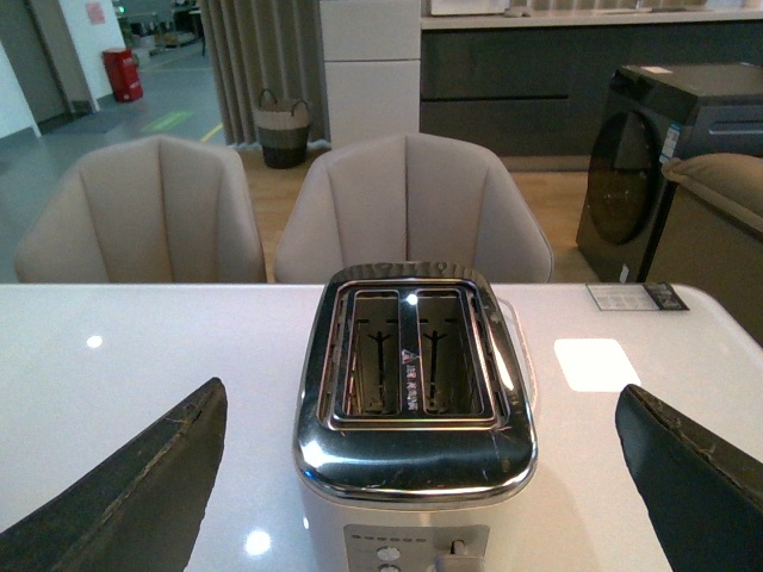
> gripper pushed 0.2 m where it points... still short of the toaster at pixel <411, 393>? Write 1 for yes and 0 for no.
0
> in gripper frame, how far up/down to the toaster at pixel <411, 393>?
0.147 m down
